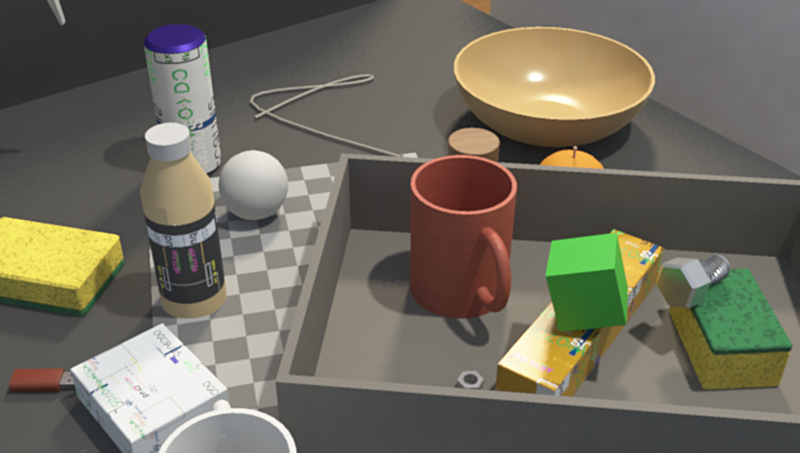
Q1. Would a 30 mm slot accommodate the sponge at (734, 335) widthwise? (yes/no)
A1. No

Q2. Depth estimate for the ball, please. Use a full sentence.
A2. Looking through the camera, the ball is about 797 mm away.

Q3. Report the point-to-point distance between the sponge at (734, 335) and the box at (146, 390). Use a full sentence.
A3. The vector from the sponge at (734, 335) to the box at (146, 390) has a length of 400 mm.

